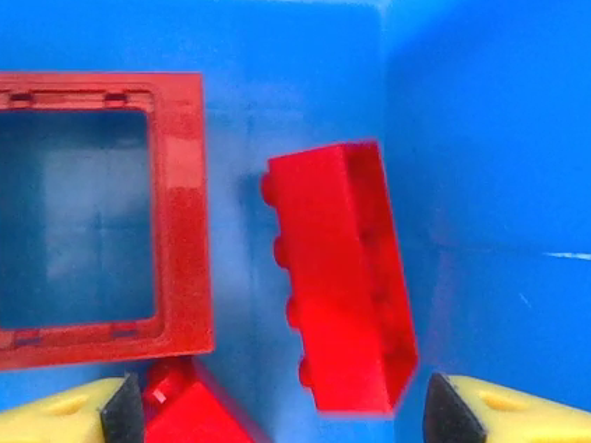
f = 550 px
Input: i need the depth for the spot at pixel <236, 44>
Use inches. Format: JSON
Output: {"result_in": 6.2}
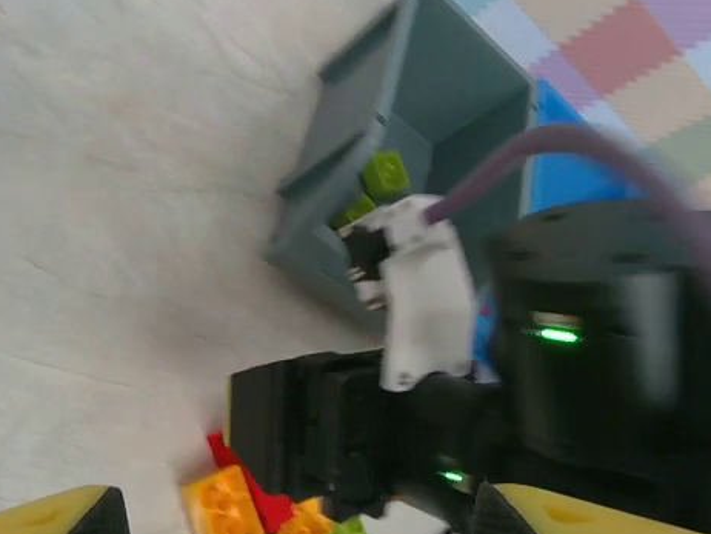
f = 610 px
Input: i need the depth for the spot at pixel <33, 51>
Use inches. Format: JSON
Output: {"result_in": 14.5}
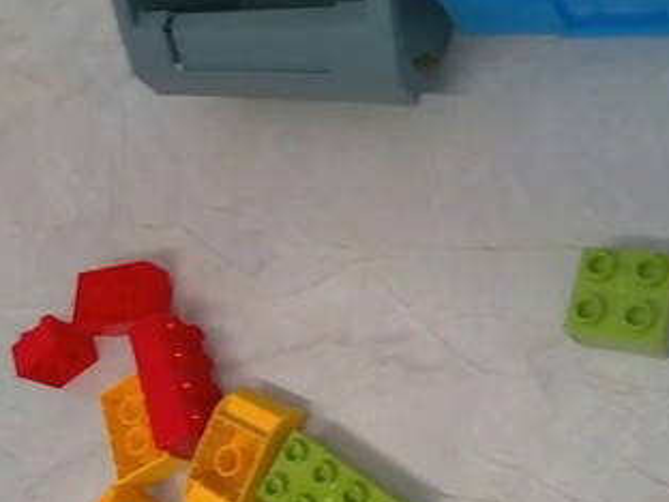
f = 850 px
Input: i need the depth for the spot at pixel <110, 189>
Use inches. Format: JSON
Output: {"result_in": 18.6}
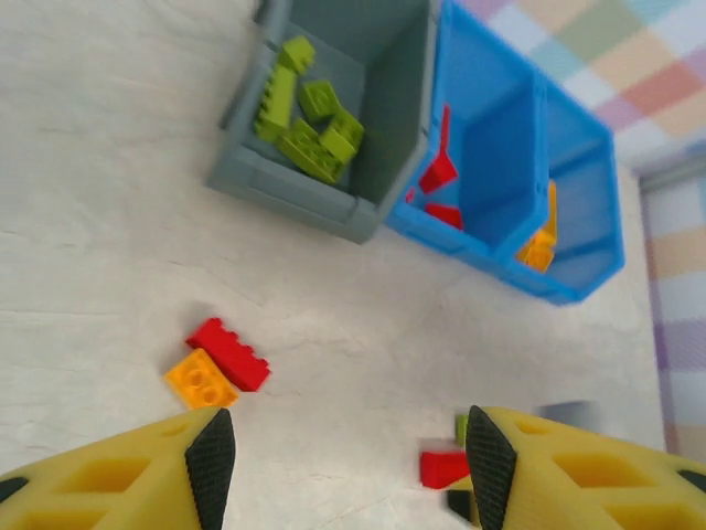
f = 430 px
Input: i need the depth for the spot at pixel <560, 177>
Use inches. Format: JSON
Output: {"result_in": 24.0}
